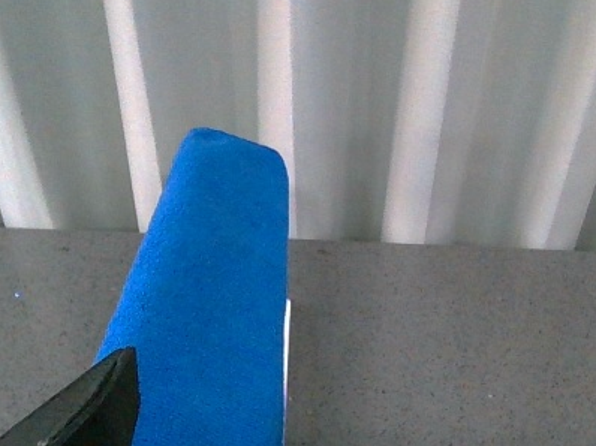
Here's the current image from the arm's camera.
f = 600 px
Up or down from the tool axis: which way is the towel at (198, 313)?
Down
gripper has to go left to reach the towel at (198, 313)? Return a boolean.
True
